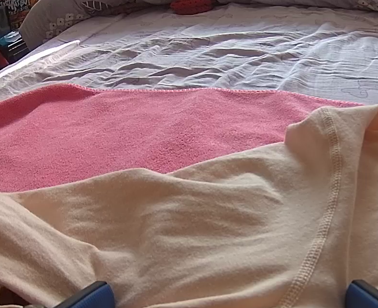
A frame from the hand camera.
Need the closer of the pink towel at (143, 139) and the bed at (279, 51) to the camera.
The pink towel
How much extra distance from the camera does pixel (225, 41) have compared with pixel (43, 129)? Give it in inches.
8.1 inches
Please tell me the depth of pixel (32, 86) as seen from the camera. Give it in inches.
18.4 inches
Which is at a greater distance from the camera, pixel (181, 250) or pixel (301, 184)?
Pixel (301, 184)
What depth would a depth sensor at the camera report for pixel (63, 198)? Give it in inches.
7.6 inches
